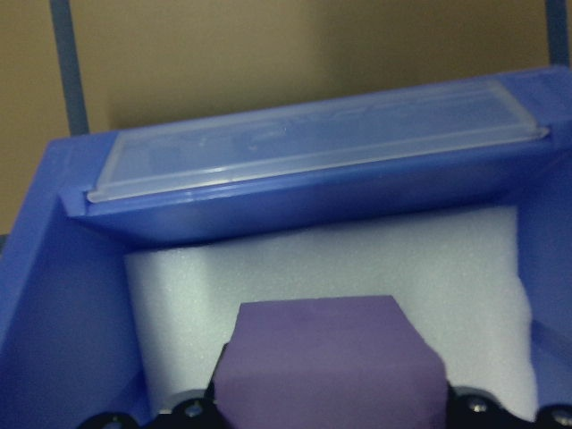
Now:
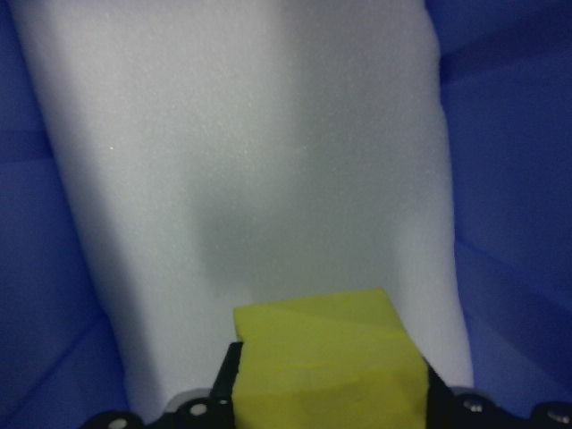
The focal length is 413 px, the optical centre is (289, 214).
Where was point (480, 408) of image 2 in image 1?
on the gripper
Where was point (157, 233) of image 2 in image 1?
out of view
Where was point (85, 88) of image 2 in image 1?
[183, 331]
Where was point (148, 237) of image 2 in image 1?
out of view
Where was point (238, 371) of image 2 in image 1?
on the gripper
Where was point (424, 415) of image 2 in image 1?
on the gripper
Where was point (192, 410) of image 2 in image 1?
on the gripper
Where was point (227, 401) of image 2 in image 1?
on the gripper
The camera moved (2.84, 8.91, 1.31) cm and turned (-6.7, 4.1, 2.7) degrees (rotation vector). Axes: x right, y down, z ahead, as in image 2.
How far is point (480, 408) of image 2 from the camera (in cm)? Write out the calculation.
In image 1: it moves with the camera, so can't triangulate
Estimated depth ≈ 10.5 cm
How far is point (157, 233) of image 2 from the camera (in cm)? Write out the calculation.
In image 1: out of view, so can't triangulate
Estimated depth ≈ 19.7 cm
